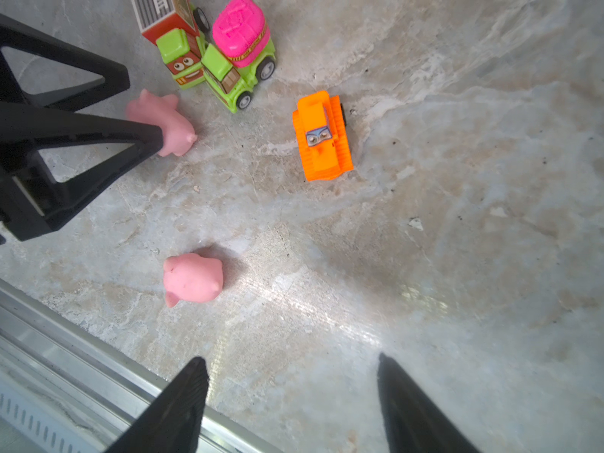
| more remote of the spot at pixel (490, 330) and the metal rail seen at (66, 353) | The metal rail seen at (66, 353). |
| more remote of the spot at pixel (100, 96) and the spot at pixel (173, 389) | The spot at pixel (100, 96). |
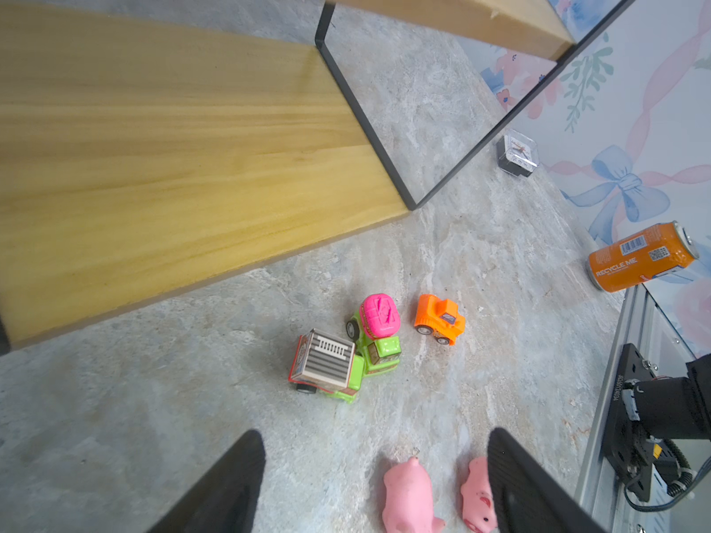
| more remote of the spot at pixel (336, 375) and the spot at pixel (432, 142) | The spot at pixel (432, 142). |
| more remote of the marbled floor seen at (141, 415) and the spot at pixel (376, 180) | The spot at pixel (376, 180). |
